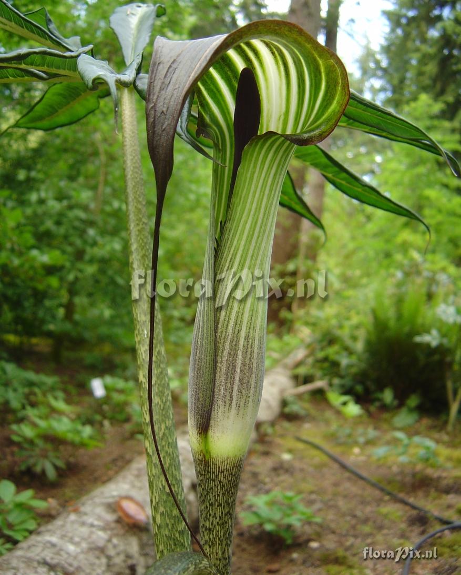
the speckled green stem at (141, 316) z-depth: 11.5 in.
